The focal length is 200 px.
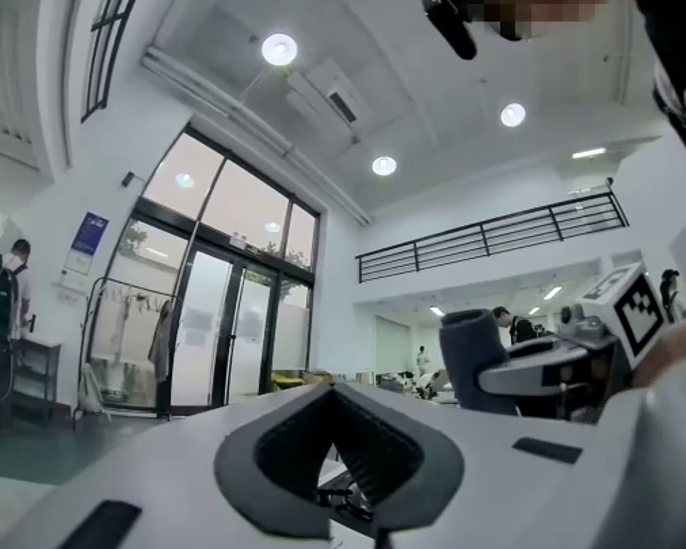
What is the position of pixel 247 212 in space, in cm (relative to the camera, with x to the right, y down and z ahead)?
(-165.4, -110.8, 331.2)

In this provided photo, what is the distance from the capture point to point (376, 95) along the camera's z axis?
341.6 cm

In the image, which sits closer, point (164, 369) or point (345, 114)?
point (164, 369)

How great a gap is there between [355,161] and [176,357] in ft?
17.821

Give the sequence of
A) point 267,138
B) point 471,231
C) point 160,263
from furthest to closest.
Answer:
point 471,231 → point 267,138 → point 160,263

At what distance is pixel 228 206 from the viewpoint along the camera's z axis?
3018mm

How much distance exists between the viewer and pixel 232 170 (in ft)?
10.432

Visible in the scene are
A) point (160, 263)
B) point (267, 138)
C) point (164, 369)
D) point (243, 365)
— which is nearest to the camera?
point (164, 369)

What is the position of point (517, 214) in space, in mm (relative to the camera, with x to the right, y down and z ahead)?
(3367, -1182, 3280)

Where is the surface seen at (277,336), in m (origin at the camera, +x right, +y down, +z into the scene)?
(-1.128, 1.074, 3.330)

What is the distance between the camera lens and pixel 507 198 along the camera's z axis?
3.513 meters

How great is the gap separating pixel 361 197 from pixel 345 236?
150.6 centimetres

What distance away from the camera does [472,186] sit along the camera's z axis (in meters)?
4.073

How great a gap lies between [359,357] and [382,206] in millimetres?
3947

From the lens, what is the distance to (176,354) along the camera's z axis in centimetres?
201.6

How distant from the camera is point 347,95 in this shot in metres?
2.776

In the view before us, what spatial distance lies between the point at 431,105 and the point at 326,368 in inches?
228.66

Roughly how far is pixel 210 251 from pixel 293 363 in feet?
7.827

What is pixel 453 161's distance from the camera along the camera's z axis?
14.072 ft

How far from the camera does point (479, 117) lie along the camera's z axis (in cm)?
349.9

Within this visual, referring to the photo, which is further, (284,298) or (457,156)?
(457,156)

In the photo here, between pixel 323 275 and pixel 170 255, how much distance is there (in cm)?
272.8
